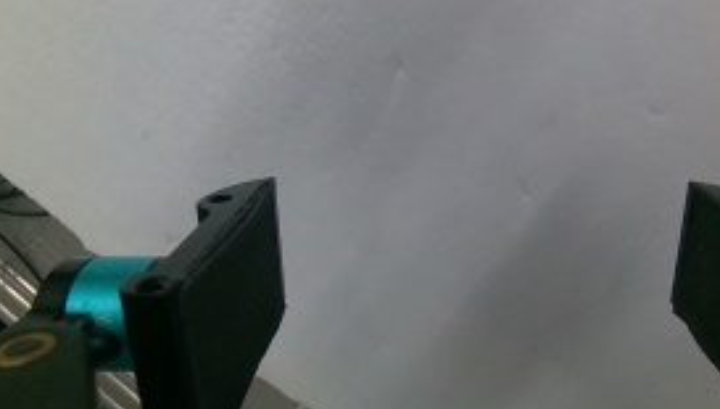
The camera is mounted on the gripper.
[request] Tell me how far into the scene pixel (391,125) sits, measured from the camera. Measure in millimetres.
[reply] It's roughly 150 mm from the lens.
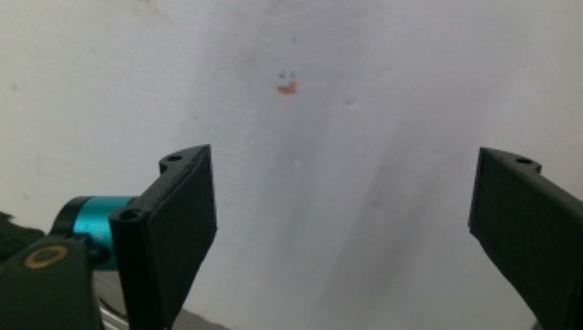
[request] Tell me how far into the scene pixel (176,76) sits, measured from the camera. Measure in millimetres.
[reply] It's roughly 180 mm from the lens.
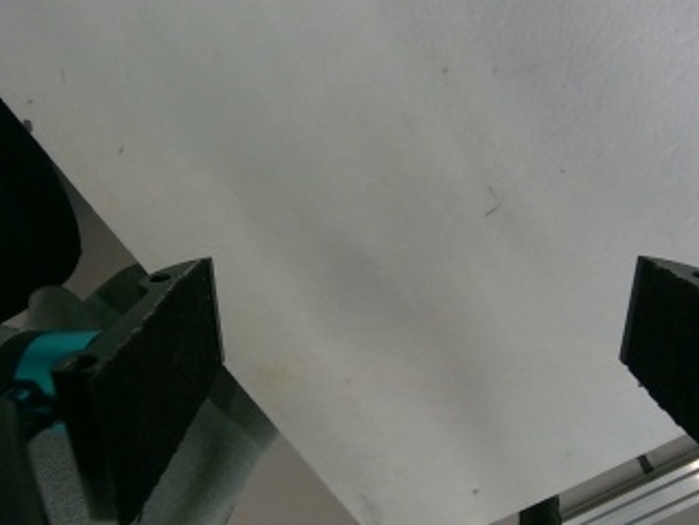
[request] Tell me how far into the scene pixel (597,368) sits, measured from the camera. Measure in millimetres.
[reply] It's roughly 153 mm from the lens.
